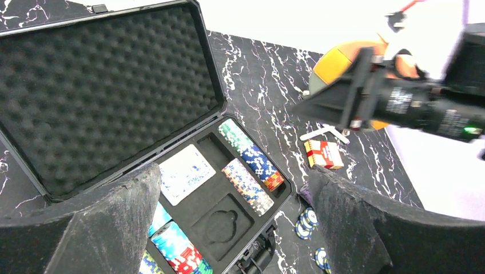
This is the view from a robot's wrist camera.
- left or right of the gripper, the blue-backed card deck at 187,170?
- left
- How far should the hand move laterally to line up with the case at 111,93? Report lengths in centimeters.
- left: 18.4 centimeters
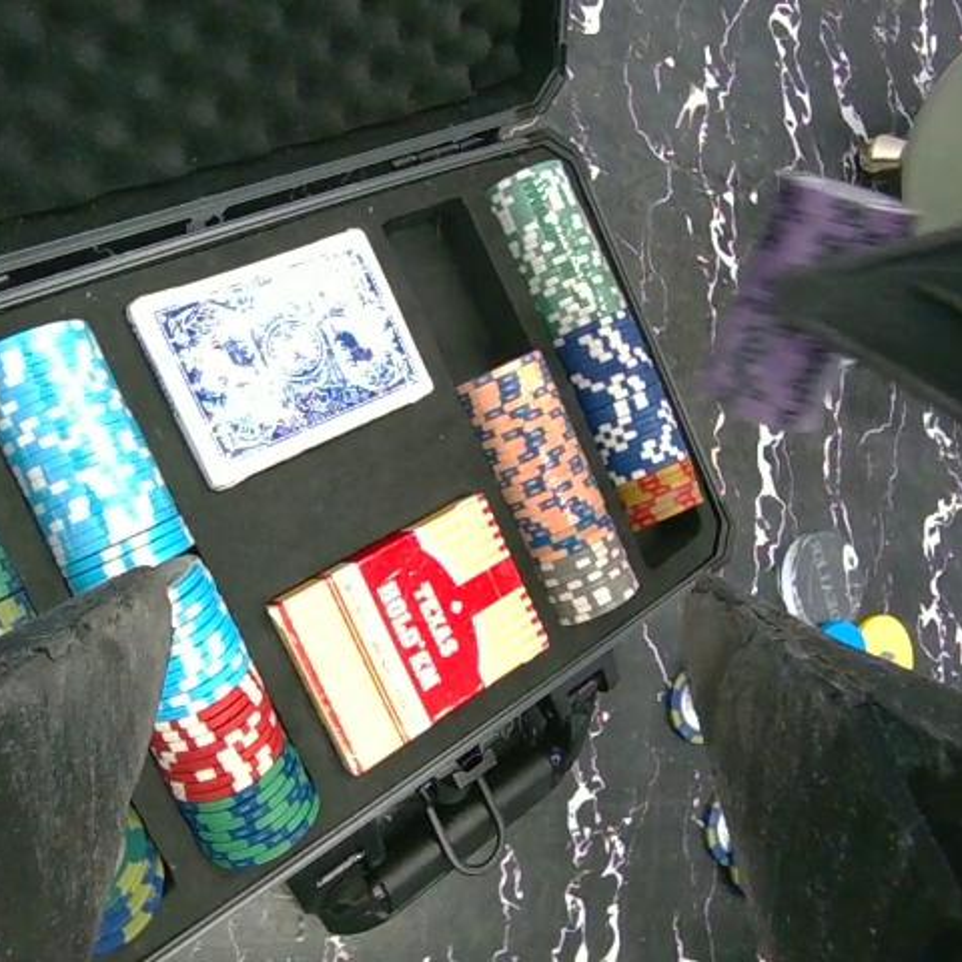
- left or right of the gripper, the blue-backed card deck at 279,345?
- left
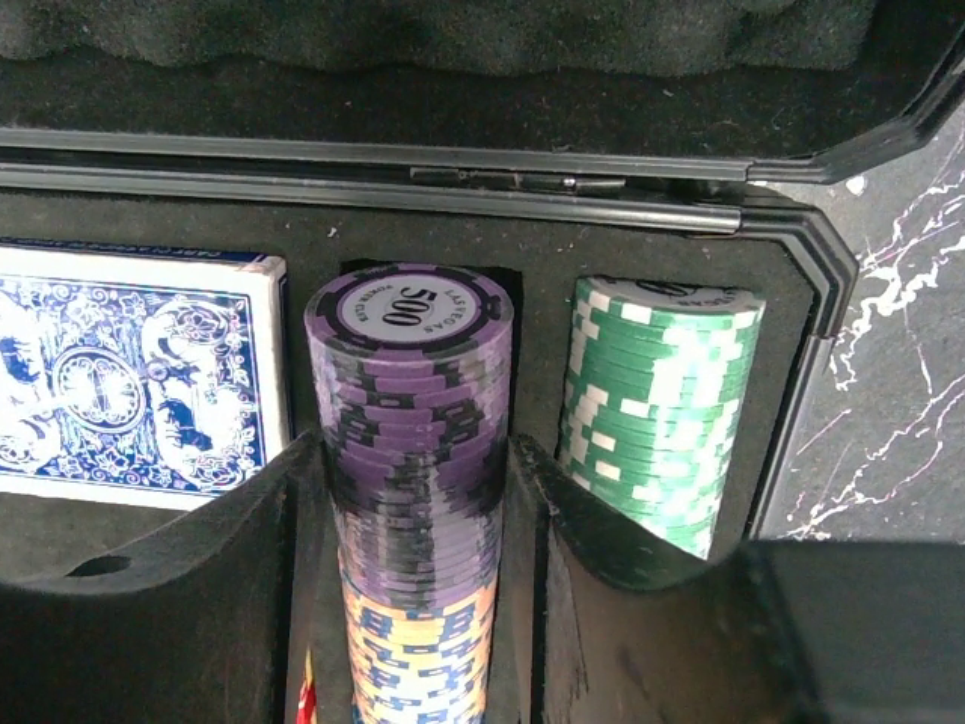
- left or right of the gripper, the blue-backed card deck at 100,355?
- left
